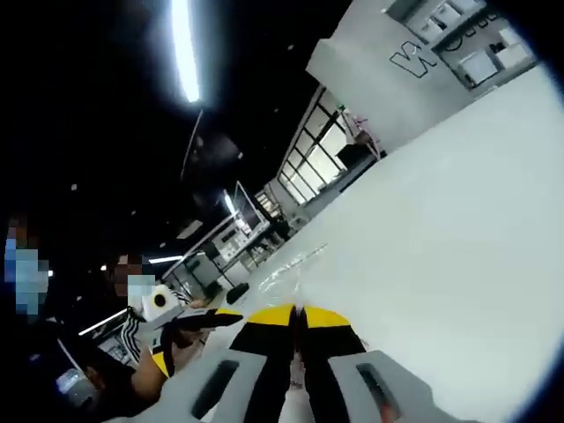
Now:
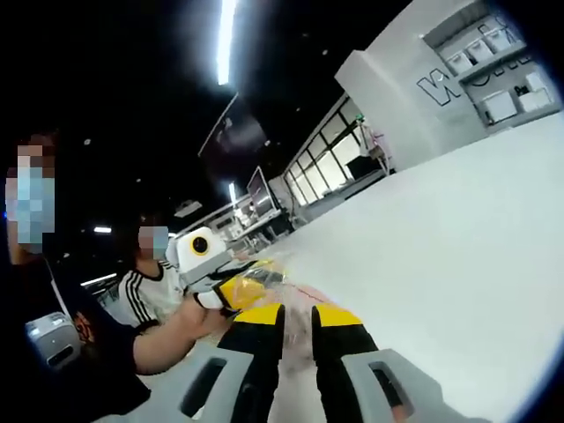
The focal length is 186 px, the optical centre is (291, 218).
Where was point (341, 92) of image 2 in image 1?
[316, 85]
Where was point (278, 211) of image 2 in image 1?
[267, 223]
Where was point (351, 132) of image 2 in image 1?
[334, 122]
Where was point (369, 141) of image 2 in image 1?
[353, 128]
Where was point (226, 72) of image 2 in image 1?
[196, 88]
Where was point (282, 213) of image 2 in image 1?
[272, 225]
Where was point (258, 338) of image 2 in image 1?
on the gripper
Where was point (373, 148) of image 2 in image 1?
[358, 134]
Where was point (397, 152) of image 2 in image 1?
[384, 133]
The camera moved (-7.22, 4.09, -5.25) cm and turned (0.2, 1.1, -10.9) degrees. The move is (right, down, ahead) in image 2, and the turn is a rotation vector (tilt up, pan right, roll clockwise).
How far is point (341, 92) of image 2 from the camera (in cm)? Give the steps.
Match in image 1: (316, 85)
Lens distortion: too large to triangulate
Depth by eye: about 312.9 cm
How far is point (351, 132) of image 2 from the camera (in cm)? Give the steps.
Match in image 1: (334, 122)
Lens distortion: too large to triangulate
Depth by eye: about 367.3 cm
